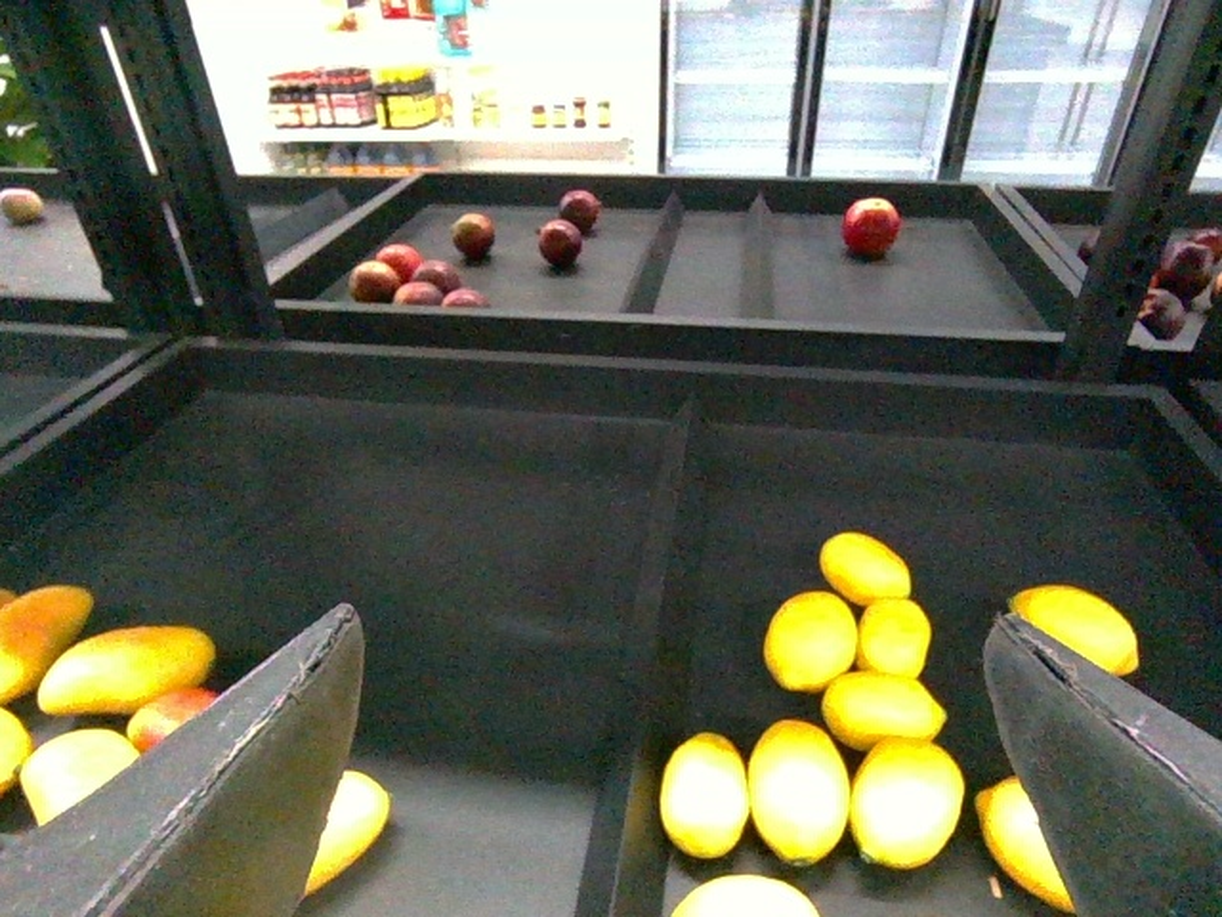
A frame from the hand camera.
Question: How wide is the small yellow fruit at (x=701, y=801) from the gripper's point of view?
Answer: Probably around 0.056 meters.

